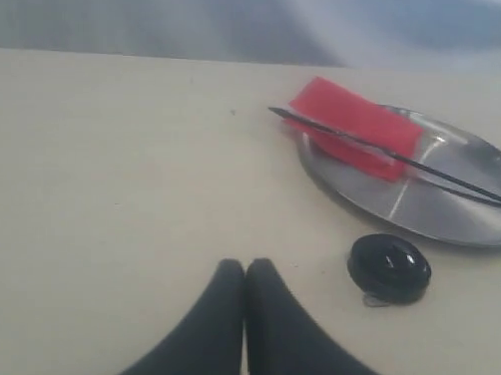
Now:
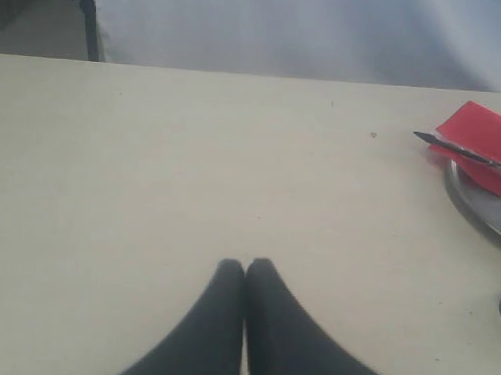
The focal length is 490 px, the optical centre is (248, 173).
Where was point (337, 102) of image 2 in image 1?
[196, 81]
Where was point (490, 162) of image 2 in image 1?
[337, 132]
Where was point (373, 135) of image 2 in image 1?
[233, 112]
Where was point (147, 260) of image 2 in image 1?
out of view
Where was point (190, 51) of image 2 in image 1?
[37, 30]
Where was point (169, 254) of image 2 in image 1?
[13, 253]
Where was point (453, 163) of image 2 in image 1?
[305, 135]
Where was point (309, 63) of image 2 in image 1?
[171, 42]
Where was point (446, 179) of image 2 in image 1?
[299, 150]
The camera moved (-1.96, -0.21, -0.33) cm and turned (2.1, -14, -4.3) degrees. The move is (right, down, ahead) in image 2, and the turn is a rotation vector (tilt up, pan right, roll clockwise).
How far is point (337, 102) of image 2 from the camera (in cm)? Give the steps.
Match in image 1: (196, 81)
Lens distortion: small
With the camera's turn undone = (196, 81) rotated by (-2.1, 14, 4.3) degrees = (323, 100)
Shift in x = 323 - 337 = -14 px
Pixels from centre = 323 - 248 = 75 px
Depth = (focal length × move right - pixels from centre × move ahead) / shift = (490 × (-1.96) - 75 × (-0.33)) / (-14) = (-960.4 - (-24.75)) / (-14) = -935.65 / (-14) = 66.8 cm
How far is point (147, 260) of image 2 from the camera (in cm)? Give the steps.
Match in image 1: out of view, so can't triangulate
Depth by eye ≈ 37.1 cm
